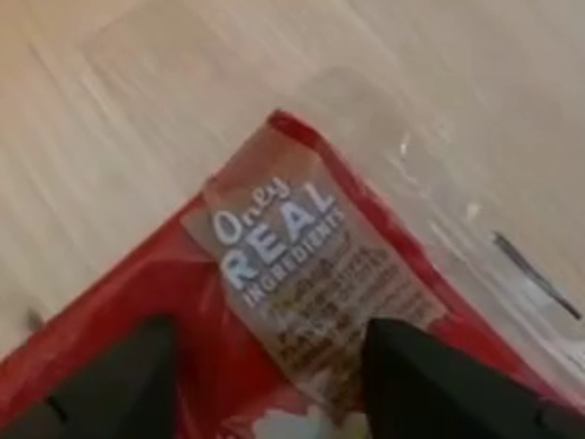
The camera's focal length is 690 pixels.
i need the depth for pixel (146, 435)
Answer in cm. 7.7 cm
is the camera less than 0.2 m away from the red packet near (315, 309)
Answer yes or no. yes
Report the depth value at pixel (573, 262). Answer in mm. 125 mm
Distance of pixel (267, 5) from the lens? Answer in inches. 5.1 in
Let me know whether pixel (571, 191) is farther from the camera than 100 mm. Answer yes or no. yes
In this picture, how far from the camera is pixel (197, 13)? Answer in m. 0.128 m
